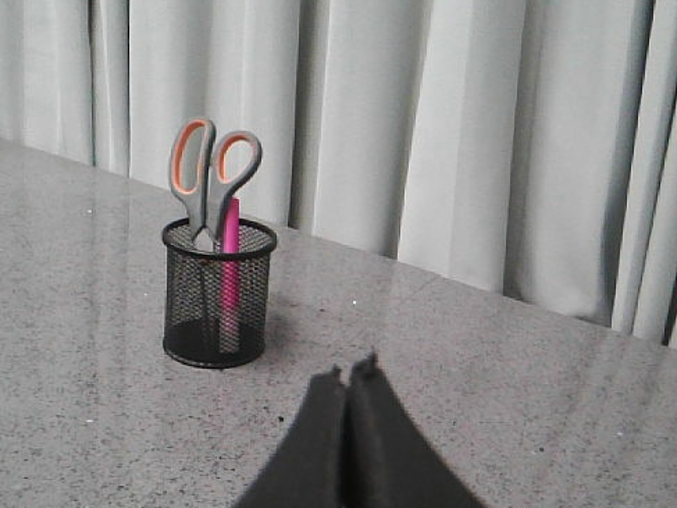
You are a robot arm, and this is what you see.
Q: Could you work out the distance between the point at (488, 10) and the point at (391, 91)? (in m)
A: 0.143 m
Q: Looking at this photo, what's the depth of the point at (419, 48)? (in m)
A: 0.754 m
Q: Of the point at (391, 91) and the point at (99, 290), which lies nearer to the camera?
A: the point at (99, 290)
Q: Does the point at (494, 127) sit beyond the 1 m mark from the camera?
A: no
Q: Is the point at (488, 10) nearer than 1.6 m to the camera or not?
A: yes
